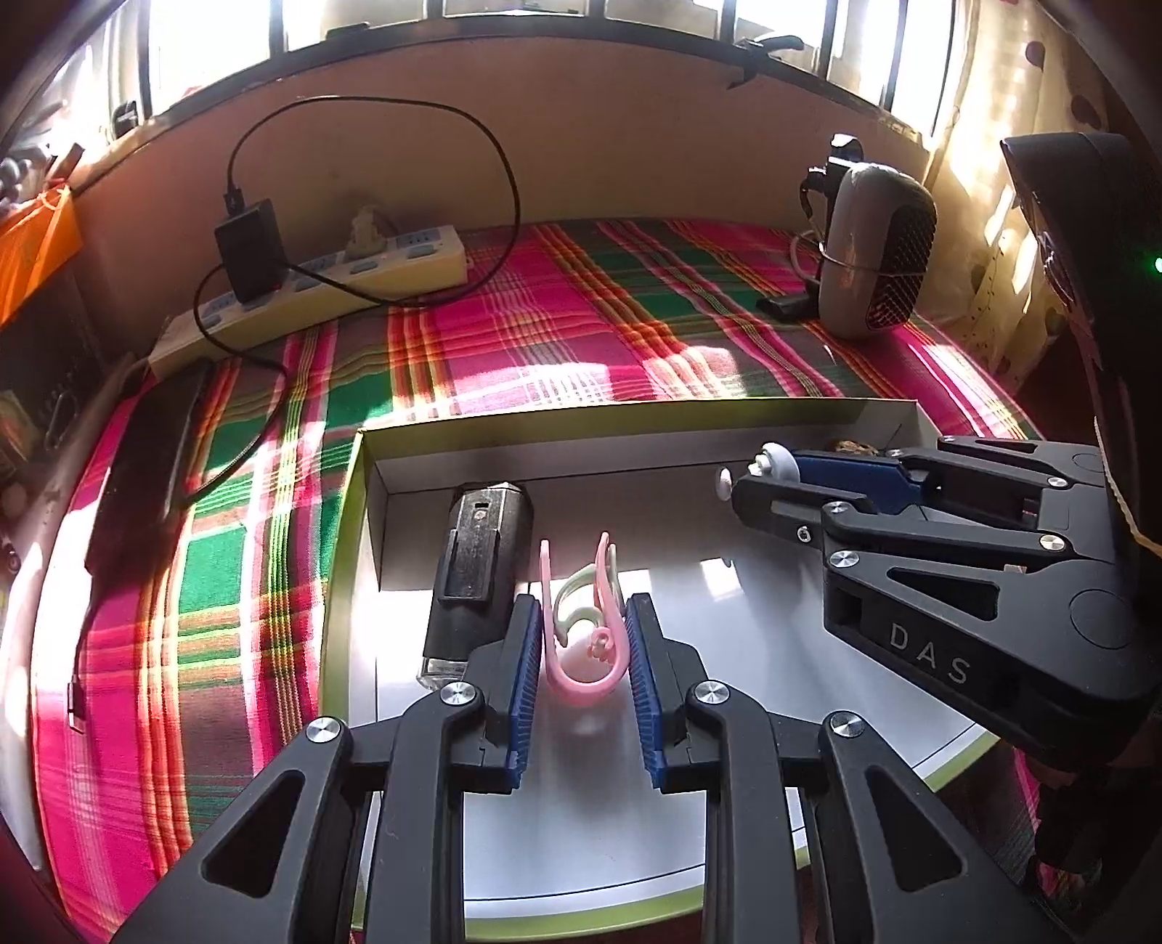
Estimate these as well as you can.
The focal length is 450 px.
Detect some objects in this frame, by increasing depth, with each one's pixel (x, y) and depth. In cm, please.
1. black flashlight: [486, 550]; 12.8 cm
2. black power adapter: [249, 241]; 20.4 cm
3. white power strip: [430, 260]; 25.8 cm

